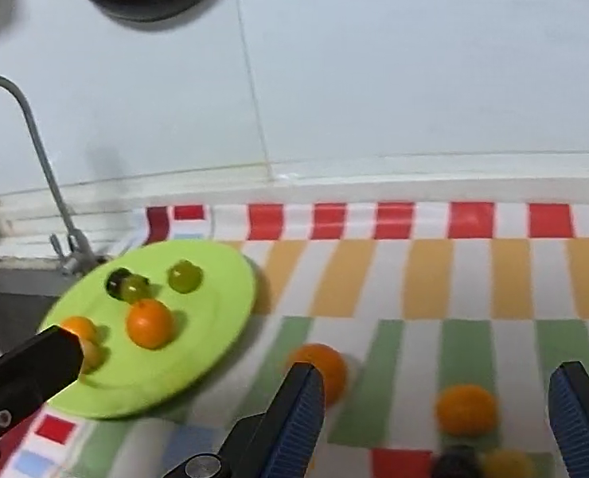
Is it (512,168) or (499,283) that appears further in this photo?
(512,168)

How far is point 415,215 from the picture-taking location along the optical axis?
0.456 metres

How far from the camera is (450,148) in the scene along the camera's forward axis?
0.439m

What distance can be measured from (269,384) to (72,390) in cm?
16.6

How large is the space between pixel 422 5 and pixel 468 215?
0.198 m

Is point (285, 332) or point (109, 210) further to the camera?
point (109, 210)

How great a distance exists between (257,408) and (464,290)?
0.600 feet

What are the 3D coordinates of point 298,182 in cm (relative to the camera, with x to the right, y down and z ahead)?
(0.3, -5.7, 49.7)

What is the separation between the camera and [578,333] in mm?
297

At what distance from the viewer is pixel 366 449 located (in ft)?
0.887

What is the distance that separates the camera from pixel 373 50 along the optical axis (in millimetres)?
410

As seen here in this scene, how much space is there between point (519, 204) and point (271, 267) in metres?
0.241

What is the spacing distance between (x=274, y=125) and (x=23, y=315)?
37.3 centimetres

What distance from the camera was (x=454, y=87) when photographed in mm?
405

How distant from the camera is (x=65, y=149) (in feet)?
1.918

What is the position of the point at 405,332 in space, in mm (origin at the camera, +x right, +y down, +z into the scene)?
(79, 69, 345)

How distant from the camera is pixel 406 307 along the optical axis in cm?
36.7

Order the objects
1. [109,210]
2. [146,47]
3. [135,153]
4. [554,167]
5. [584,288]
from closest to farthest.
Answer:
[584,288], [554,167], [146,47], [135,153], [109,210]

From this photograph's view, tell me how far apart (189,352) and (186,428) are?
0.067 meters

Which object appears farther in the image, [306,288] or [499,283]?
[306,288]

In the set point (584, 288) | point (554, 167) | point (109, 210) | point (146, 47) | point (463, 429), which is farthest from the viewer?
point (109, 210)

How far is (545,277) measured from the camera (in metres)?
0.356

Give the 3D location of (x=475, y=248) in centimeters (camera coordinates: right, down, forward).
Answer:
(15.8, 0.9, 41.0)
